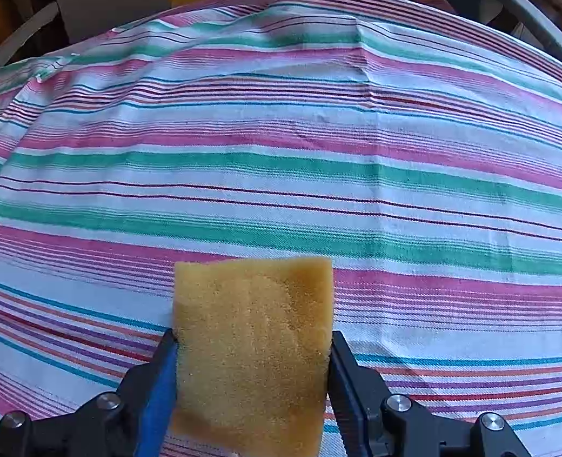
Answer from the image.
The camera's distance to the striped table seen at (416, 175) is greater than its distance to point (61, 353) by 4.6 cm.
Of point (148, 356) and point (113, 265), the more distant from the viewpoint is point (113, 265).
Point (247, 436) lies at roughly 9.8 cm from the camera.
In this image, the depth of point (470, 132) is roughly 19.0 cm.
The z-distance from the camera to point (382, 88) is 21.0 cm.
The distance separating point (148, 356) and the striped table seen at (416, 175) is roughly 16.5 cm.
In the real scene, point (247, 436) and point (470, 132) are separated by 21.4 cm, point to point.
